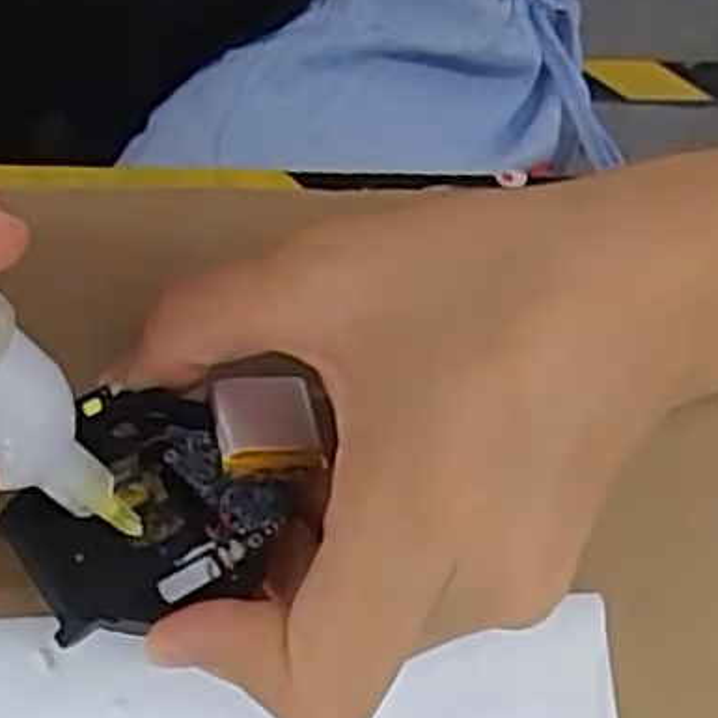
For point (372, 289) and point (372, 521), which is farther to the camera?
point (372, 289)

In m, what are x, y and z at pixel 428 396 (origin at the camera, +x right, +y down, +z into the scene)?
(0.011, 0.006, 0.184)

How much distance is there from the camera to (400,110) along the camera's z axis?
394 millimetres

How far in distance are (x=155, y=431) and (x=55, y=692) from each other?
0.06 metres

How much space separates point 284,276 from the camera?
0.682ft

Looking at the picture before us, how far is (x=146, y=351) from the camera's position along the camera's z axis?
21.6 cm

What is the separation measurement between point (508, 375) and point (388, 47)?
235 mm

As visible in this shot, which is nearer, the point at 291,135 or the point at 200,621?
the point at 200,621

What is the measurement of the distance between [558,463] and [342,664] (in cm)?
4.9

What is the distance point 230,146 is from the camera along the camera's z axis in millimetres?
362

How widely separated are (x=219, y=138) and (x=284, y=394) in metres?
0.16

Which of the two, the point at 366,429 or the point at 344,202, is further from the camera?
the point at 344,202

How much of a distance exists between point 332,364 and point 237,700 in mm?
79

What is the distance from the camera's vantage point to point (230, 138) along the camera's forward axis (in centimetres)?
36.3

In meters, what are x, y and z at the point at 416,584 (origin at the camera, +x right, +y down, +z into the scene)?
(0.009, 0.035, 0.174)

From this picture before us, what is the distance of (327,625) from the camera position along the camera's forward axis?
17.1 centimetres

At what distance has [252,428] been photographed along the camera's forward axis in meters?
0.22

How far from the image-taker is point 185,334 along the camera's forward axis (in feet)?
0.70

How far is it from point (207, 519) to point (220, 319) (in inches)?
1.53

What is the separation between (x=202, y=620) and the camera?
191 mm

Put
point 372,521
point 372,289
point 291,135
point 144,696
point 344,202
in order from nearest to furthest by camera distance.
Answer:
1. point 372,521
2. point 372,289
3. point 144,696
4. point 344,202
5. point 291,135

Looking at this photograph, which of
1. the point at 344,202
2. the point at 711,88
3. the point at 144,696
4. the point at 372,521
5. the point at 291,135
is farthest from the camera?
the point at 711,88

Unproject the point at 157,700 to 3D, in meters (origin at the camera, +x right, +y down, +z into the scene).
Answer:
(-0.042, 0.071, 0.229)
